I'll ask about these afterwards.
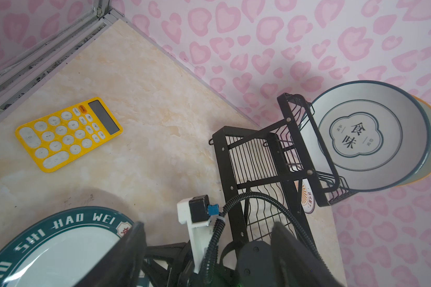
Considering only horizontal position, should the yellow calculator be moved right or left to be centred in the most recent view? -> Right.
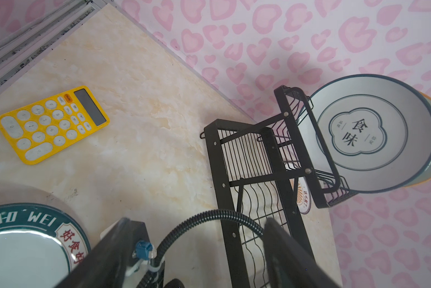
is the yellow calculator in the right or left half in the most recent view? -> Left.
